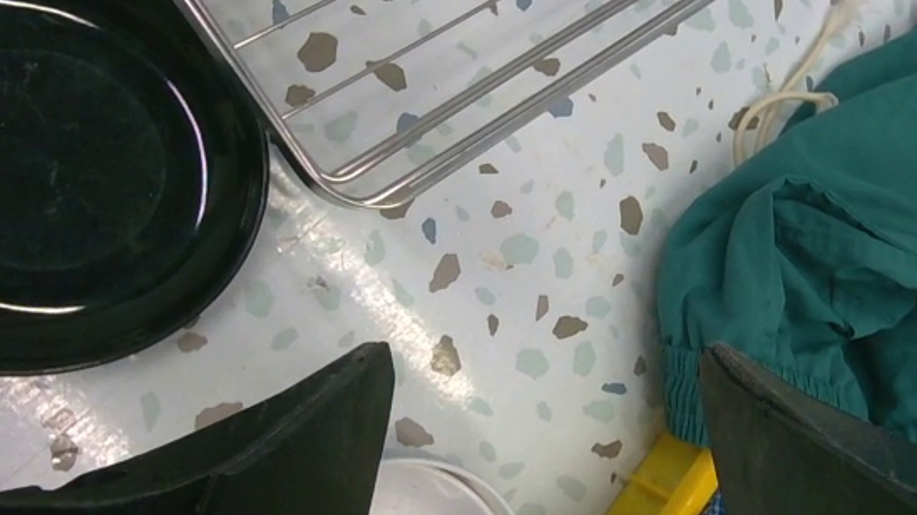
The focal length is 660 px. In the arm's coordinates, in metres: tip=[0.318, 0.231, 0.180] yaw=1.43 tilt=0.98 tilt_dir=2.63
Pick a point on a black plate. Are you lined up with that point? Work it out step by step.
Black plate: at (136, 142)
Where the gripper would land if lowered straight down: (367, 320)
Gap right in the picture ≈ -0.090 m
Gap up in the picture ≈ 0.070 m
Picture right, in the arm's axes = (cos(yaw), sin(yaw)) = (cos(1.43), sin(1.43)) = (0.140, 0.990)
Picture up, in the arm's axes = (-sin(yaw), cos(yaw)) = (-0.990, 0.140)
Move = gap right · picture right + gap up · picture up = -0.090 · (0.140, 0.990) + 0.070 · (-0.990, 0.140) = (-0.082, -0.079) m
Goal = tip + move = (0.318, 0.231) + (-0.082, -0.079) = (0.236, 0.152) m
Length of the move = √((-0.082)² + (-0.079)²) = 0.114 m
Lined up (within 0.02 m)? 0.114 ≥ 0.02, so no
